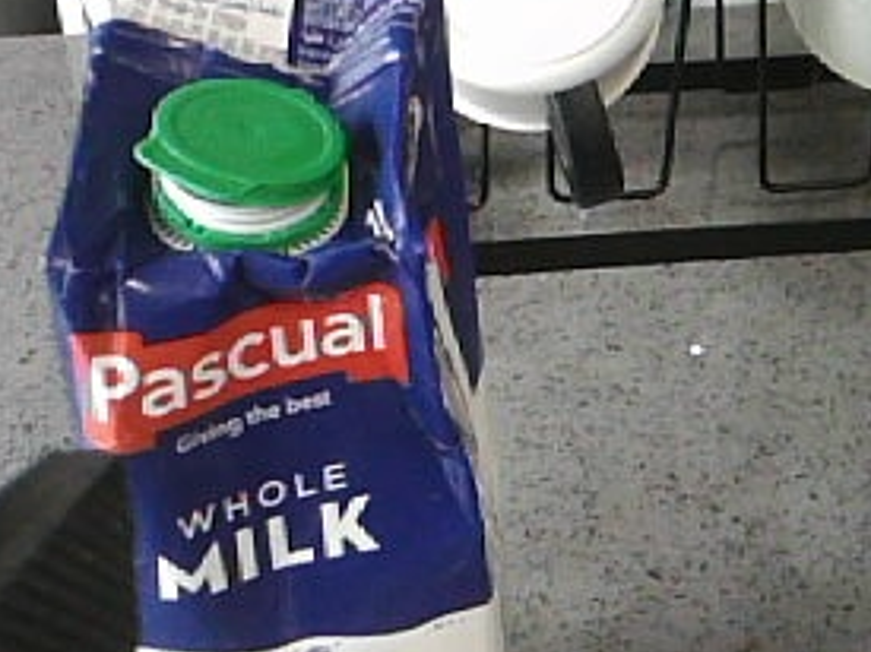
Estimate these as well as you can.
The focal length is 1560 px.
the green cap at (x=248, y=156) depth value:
24.4 centimeters
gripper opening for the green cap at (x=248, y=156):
3.1 centimeters
